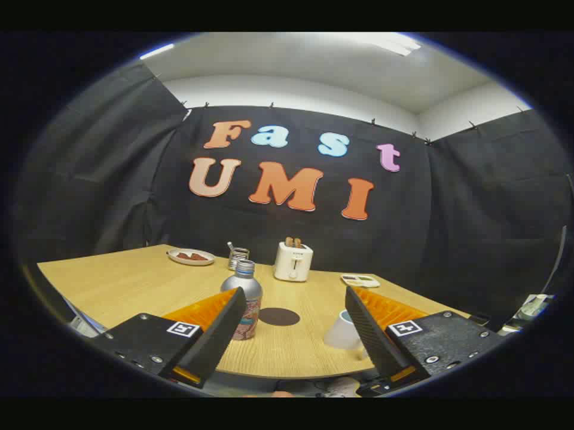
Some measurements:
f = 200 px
> Is the toaster at [293, 261] farther from the camera than the coaster at [279, 316], or is it the other way around? Tell me briefly.
Probably the toaster.
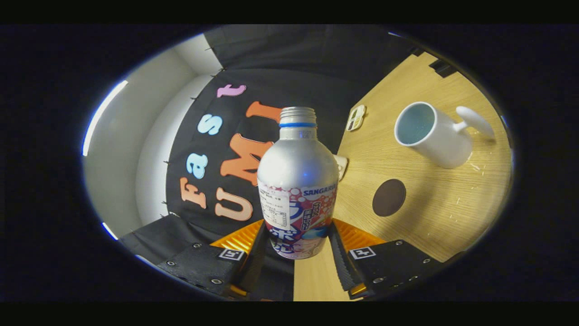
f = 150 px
> Is the bottle at [297, 181] farther from the camera than the dark round coaster at [389, 197], or is it the other way around? Tell me briefly.
Probably the dark round coaster.
